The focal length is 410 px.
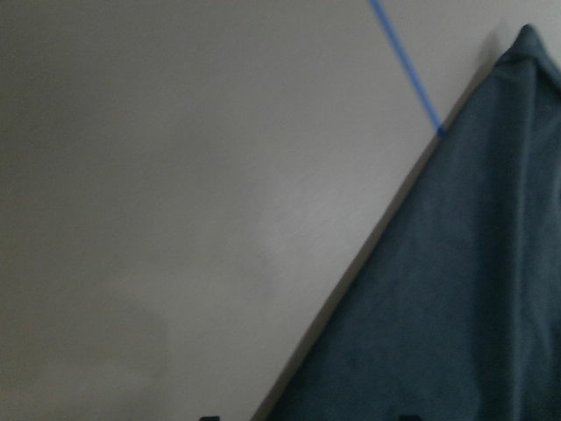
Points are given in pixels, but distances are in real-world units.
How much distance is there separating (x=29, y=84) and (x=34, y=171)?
3.4 cm

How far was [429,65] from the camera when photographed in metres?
0.309

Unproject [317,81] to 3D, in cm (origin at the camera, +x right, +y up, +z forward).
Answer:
(2.2, 7.8, 24.2)

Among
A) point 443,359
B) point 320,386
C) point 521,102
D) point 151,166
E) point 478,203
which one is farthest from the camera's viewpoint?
point 521,102

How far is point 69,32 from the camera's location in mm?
166

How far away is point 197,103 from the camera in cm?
19.6

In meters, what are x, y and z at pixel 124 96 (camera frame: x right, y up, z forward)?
(-0.068, 0.050, 0.177)

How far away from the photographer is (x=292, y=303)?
0.220 metres

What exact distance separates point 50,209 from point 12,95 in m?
0.045

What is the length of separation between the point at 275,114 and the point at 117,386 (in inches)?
5.94

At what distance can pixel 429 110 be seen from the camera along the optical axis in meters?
0.304

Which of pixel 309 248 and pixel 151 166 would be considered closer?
pixel 151 166

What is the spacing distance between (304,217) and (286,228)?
1.4 centimetres

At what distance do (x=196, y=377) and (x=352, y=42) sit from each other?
0.711 ft

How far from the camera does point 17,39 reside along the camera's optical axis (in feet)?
0.508

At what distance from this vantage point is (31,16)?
158mm

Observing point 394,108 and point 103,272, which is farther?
point 394,108

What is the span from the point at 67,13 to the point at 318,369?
20.7cm

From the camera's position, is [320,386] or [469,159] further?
[469,159]

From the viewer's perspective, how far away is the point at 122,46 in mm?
178

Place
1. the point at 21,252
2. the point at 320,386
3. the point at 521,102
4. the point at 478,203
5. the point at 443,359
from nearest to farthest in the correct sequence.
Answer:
the point at 21,252 → the point at 320,386 → the point at 443,359 → the point at 478,203 → the point at 521,102

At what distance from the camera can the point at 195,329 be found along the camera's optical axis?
188 millimetres

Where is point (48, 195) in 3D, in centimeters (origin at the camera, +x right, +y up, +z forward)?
(-9.0, 0.7, 15.8)
